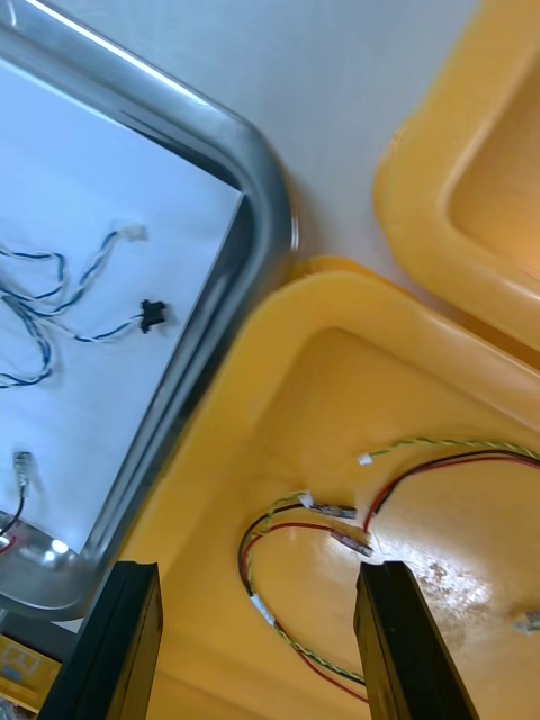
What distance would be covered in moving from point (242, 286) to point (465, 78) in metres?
0.086

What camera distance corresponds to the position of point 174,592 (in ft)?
0.825

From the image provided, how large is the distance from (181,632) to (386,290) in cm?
25.0

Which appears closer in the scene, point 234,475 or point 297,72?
point 297,72

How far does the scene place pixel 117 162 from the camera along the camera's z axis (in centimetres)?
16.7

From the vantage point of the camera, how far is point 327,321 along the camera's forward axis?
0.116 m

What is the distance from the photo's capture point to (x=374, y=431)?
7.89 inches

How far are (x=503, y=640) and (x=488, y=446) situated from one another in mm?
128

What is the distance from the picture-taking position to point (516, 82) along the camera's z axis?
3.68 inches

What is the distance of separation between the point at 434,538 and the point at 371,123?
0.191m

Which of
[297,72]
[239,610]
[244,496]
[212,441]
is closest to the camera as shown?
[212,441]

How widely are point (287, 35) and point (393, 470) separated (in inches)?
7.11

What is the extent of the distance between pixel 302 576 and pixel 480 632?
0.105 m

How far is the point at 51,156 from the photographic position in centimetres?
16.8

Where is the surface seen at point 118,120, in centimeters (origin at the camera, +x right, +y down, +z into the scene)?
(-5.1, -8.7, 16.0)

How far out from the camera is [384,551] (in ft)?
0.740

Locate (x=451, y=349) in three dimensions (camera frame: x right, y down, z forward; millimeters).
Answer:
(50, -3, 116)

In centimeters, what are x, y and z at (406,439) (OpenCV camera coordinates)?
(6.6, 3.6, 20.1)

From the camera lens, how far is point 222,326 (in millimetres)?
163

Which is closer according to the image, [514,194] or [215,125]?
[215,125]

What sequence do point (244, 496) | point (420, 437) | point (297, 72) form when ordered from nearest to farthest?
point (297, 72), point (420, 437), point (244, 496)

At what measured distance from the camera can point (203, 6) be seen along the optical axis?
0.150 metres

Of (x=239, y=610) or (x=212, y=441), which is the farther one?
(x=239, y=610)
